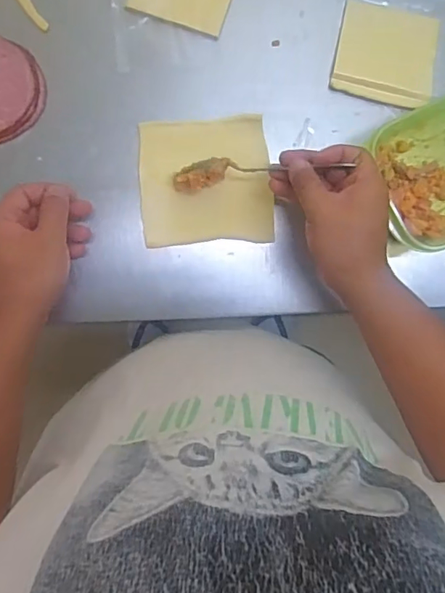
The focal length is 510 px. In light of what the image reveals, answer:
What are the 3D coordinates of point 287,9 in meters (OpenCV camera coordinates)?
(0.069, -0.306, 0.501)

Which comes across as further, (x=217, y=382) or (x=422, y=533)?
(x=217, y=382)

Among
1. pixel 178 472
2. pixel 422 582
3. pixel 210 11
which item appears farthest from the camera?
pixel 210 11

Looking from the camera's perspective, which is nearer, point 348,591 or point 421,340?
point 348,591

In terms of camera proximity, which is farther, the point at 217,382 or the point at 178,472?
the point at 217,382

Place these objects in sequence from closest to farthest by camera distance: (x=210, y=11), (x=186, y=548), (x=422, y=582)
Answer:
(x=422, y=582), (x=186, y=548), (x=210, y=11)

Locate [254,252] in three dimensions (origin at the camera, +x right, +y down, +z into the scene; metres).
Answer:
(0.033, -0.047, 0.517)

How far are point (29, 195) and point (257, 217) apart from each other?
0.21 meters

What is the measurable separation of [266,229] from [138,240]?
12.9 centimetres

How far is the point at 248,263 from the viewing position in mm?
517

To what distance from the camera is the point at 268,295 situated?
52.0 cm

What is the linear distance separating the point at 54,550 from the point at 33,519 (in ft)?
0.14

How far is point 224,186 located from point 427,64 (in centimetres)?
25.4

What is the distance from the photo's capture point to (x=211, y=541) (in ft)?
0.86

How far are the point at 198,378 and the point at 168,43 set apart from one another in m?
0.33

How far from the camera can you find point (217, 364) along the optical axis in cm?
40.8

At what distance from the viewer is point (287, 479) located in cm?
30.3

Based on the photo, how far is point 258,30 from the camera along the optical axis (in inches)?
19.69

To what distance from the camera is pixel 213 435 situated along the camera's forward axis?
327mm

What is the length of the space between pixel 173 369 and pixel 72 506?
0.15m

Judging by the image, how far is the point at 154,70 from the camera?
489 millimetres

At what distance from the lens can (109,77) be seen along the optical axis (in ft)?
1.59

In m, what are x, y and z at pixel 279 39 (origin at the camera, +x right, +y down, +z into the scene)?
(0.060, -0.272, 0.501)
